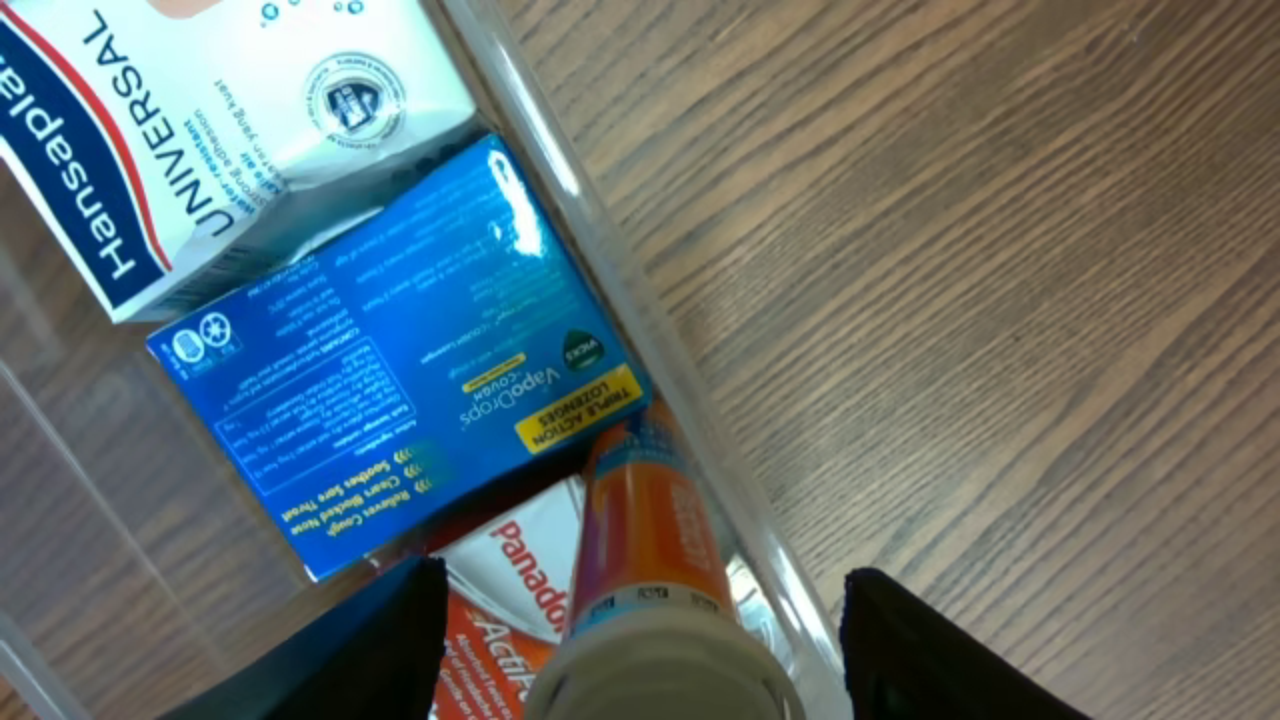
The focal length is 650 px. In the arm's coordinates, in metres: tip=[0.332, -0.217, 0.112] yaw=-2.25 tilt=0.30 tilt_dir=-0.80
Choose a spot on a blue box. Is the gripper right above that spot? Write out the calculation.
Blue box: at (411, 361)
Spot straight below the gripper: (635, 591)
Gap right in the image ≈ -0.057 m
Gap up in the image ≈ 0.022 m
Image right, in the arm's axes = (cos(yaw), sin(yaw)) = (cos(-2.25), sin(-2.25)) = (-0.628, -0.778)
Image up, in the arm's axes = (-sin(yaw), cos(yaw)) = (0.778, -0.628)
Move = gap right · image right + gap up · image up = -0.057 · (-0.628, -0.778) + 0.022 · (0.778, -0.628) = (0.053, 0.031) m
New position = tip + move = (0.332, -0.217) + (0.053, 0.031) = (0.385, -0.186) m
Distance to move = √(0.053² + 0.031²) = 0.061 m
Lined up (within 0.02 m)? 0.061 ≥ 0.02, so no
